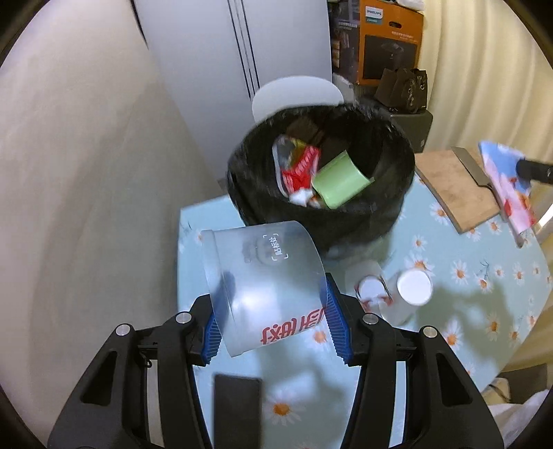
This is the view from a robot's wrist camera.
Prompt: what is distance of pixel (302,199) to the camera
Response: 13.2 inches

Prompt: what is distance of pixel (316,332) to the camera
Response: 11.5 inches

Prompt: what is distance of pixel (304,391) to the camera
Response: 9.5 inches

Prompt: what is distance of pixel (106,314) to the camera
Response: 7.7 inches

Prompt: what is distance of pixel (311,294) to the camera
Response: 3.8 inches

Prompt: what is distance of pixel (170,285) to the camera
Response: 15.4 inches

